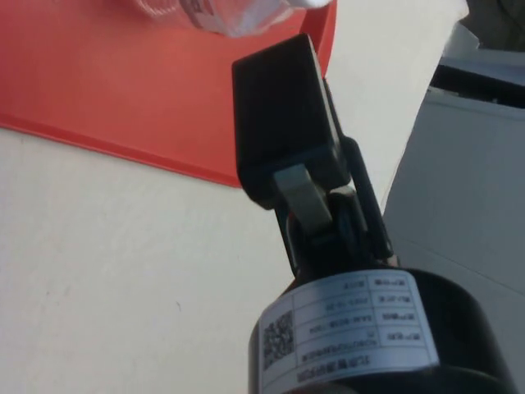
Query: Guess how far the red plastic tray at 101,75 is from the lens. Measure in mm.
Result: 446 millimeters.
